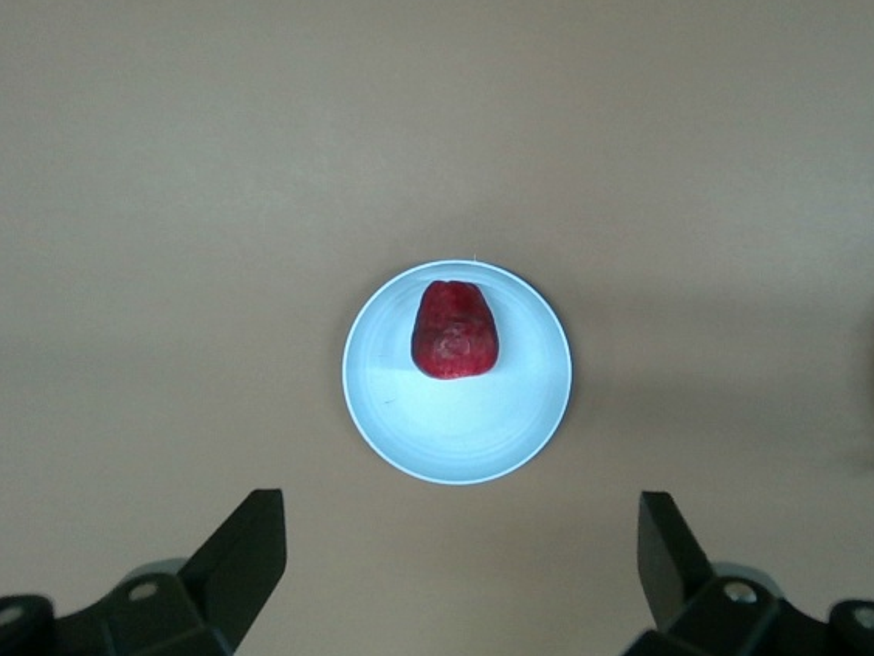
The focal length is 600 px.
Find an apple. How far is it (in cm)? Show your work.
Pixel: (456, 332)
Edge pixels: (454, 281), (454, 379)
Span in the image = 379 - 281 = 98 px
True span: about 7.9 cm
Distance = focal length * true span / span in the image = 600 * 7.9 / 98 = 48.4 cm
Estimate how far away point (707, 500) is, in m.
0.566
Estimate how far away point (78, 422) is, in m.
0.543
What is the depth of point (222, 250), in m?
0.530
